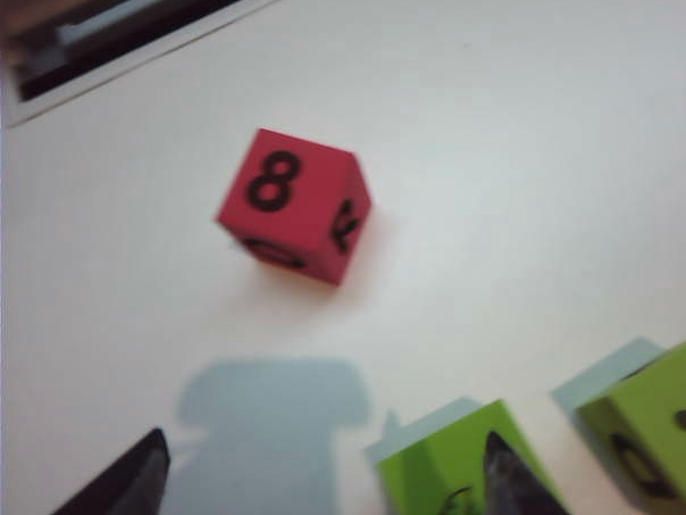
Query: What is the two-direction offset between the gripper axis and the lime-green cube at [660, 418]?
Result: Right: 105 millimeters, then down: 57 millimeters.
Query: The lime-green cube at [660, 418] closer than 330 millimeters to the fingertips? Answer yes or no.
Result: Yes.
